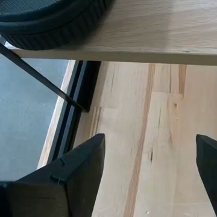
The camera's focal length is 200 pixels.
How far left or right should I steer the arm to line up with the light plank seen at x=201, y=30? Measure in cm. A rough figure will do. 3 centimetres to the right
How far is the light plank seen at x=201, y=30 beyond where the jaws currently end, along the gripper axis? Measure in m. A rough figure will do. 0.03 metres
